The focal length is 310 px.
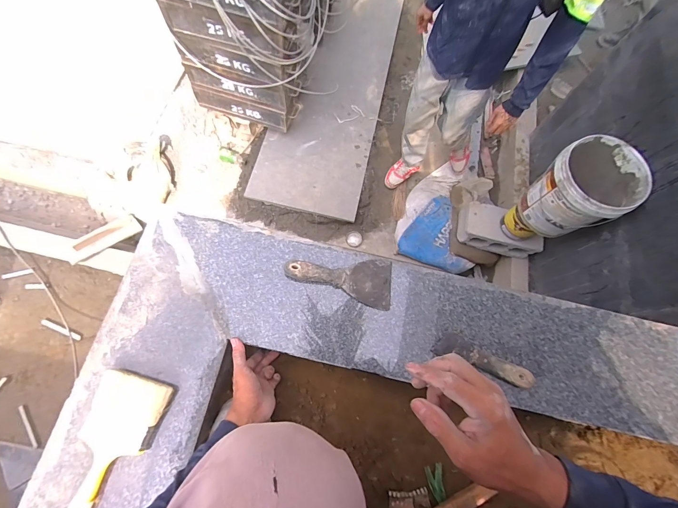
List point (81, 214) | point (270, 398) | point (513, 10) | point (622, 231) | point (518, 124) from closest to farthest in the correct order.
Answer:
point (270, 398) < point (513, 10) < point (622, 231) < point (81, 214) < point (518, 124)

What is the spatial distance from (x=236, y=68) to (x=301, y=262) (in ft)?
4.384

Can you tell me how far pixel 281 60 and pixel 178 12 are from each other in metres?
0.442

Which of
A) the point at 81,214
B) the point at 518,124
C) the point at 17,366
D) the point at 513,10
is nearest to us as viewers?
the point at 513,10

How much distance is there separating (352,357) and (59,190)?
212.4 centimetres

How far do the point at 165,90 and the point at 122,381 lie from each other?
208.8cm

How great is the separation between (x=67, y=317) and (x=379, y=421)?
1.605m

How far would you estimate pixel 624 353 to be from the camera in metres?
0.586

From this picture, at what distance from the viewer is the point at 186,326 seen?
53.1cm

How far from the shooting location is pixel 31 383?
138.7 cm

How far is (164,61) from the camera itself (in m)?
2.104

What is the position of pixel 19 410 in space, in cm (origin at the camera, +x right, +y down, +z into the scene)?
(-139.5, 68.2, 133.7)

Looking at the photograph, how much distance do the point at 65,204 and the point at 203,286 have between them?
2.004m

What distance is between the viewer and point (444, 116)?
55.10 inches

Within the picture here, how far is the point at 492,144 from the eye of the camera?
2354mm

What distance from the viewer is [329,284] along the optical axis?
57.2 centimetres

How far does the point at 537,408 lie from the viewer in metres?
0.538

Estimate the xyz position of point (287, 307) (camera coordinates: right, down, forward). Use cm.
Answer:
(-9.3, 9.7, 55.6)

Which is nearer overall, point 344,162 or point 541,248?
point 541,248

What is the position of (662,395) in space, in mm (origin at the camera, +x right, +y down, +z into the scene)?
(595, 261, 567)

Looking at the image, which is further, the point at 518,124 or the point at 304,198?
the point at 518,124

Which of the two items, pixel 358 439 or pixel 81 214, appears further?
pixel 81 214

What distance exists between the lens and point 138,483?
0.456 meters
